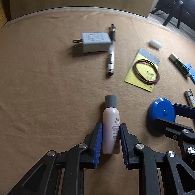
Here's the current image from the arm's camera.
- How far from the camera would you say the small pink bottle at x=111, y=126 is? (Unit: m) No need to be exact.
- Roughly 0.11 meters from the viewpoint.
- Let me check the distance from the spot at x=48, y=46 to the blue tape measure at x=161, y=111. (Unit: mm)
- About 224 millimeters apart.
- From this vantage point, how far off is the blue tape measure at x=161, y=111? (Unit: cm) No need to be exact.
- I'd estimate 13 centimeters.
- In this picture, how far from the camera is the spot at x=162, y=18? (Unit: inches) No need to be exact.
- It's about 13 inches away.
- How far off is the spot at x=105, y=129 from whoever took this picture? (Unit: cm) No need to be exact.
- The camera is 11 centimeters from the spot at x=105, y=129.
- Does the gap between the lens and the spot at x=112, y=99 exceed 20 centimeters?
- no
